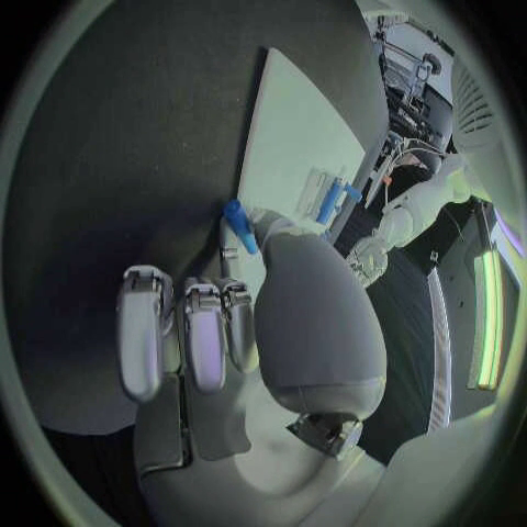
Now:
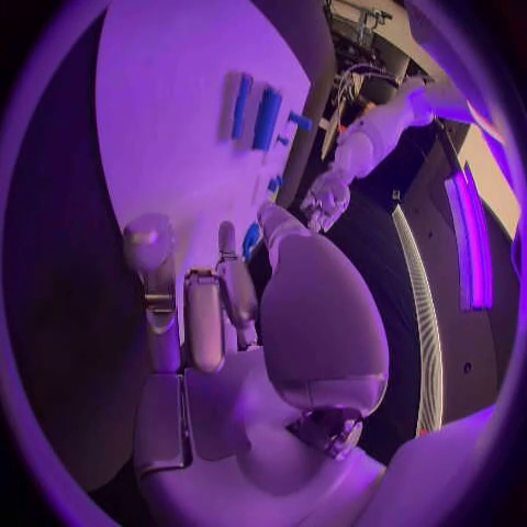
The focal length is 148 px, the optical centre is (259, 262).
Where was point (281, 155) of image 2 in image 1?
[332, 216]
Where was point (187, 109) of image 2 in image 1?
[284, 194]
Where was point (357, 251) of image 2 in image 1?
[386, 310]
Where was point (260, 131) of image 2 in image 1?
[324, 209]
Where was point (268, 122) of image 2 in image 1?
[330, 204]
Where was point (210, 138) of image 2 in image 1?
[291, 212]
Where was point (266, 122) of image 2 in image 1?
[329, 204]
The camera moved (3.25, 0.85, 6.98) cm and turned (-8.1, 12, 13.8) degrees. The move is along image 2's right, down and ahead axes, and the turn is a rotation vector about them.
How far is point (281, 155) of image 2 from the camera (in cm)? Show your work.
In image 1: (332, 216)
Lens distortion: too large to triangulate
Depth by eye ≈ 29.0 cm
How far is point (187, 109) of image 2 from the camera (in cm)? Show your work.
In image 1: (284, 194)
Lens distortion: too large to triangulate
Depth by eye ≈ 8.1 cm
